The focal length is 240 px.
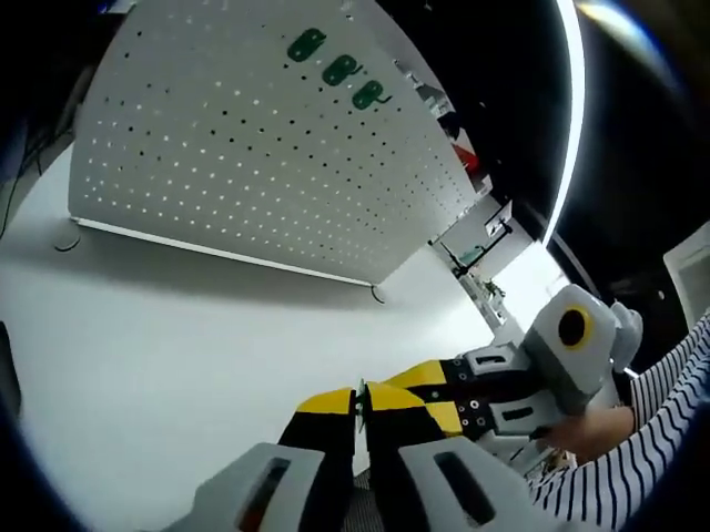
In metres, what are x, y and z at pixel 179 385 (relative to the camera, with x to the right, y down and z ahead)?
(-0.185, 0.114, 0.173)

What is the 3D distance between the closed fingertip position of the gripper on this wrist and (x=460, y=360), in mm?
75

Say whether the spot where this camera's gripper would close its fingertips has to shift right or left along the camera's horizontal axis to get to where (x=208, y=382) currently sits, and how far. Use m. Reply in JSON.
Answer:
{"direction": "left", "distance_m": 0.161}

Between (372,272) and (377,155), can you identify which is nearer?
(377,155)

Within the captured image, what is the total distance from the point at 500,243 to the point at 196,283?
5.804m

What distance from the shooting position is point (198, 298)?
0.844ft

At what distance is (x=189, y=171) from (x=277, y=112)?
0.125 meters

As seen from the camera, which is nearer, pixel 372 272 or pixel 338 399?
pixel 338 399

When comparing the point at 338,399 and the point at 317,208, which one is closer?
the point at 338,399

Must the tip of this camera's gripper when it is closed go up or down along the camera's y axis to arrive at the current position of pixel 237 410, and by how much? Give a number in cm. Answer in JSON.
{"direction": "down", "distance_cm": 9.8}

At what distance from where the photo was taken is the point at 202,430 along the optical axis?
159mm

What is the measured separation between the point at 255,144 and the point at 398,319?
53.8 centimetres

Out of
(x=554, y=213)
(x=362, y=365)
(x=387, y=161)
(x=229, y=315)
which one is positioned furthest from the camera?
(x=554, y=213)

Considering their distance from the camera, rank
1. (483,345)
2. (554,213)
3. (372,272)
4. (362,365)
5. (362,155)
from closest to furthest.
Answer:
(362,155)
(362,365)
(372,272)
(483,345)
(554,213)

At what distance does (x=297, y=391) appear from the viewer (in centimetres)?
27.9

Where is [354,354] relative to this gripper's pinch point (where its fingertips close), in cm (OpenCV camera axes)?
(-0.1, 9.0, 28.4)

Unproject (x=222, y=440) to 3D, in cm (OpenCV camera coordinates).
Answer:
(-13.7, 16.9, 16.7)

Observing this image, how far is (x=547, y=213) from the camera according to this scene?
3334 millimetres

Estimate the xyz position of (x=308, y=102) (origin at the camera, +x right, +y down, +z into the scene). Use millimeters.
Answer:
(-54, -198, 210)

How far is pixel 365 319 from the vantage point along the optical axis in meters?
0.512

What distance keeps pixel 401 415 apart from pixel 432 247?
2.093 metres

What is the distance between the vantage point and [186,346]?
0.683 feet

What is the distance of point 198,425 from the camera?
0.160 meters

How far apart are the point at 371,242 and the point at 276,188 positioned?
24.0cm

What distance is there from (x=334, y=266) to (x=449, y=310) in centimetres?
77.4

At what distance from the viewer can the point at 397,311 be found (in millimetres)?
650

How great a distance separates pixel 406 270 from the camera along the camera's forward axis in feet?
3.192
